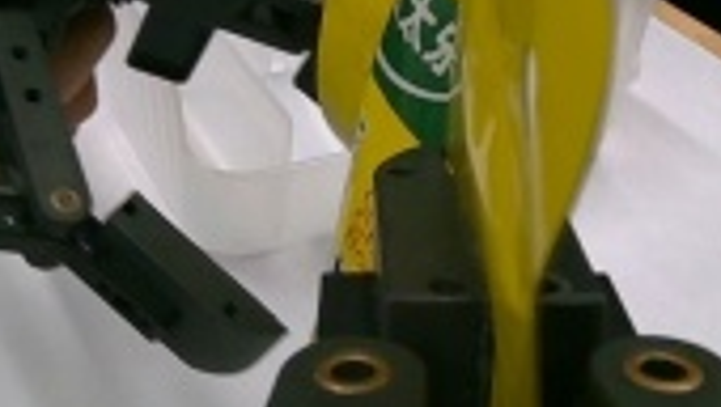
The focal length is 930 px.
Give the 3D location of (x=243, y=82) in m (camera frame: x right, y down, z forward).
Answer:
(-0.046, -0.048, 0.367)

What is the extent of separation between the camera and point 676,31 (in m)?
0.578

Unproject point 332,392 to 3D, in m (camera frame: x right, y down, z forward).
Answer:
(-0.002, 0.014, 0.068)

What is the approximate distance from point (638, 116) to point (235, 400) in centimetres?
28.2

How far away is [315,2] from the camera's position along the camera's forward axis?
0.234m

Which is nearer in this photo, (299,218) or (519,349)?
(519,349)

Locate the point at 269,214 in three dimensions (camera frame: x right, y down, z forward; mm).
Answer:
(-34, 4, 350)

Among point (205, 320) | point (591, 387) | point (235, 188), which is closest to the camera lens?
point (591, 387)

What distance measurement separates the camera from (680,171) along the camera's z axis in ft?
1.496

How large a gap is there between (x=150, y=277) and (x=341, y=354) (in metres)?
0.120

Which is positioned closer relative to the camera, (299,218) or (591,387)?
(591,387)

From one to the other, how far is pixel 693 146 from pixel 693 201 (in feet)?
0.169

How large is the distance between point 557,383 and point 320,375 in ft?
0.068

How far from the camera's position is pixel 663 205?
16.98 inches

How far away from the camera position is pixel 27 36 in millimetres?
181

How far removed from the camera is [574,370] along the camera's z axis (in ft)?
0.253

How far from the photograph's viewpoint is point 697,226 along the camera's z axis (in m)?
0.423

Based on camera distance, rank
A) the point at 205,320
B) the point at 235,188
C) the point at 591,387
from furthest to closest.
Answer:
the point at 235,188
the point at 205,320
the point at 591,387

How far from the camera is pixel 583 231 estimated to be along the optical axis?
1.343 ft

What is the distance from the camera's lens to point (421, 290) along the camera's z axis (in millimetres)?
79

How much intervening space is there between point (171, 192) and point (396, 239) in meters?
0.291

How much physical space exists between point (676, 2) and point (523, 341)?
67.59 inches

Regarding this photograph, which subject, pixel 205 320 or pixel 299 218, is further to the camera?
pixel 299 218
